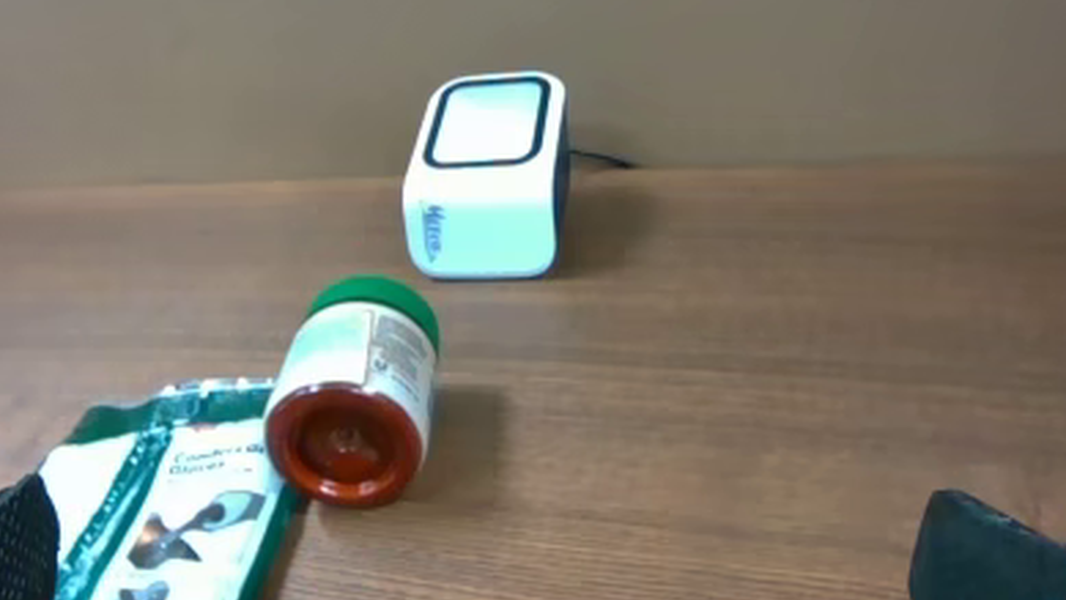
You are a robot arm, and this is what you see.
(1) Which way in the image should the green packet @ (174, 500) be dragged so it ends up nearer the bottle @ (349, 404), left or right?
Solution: right
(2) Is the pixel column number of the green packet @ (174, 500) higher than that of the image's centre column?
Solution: no
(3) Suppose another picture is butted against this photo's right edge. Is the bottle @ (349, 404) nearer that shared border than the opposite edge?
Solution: no
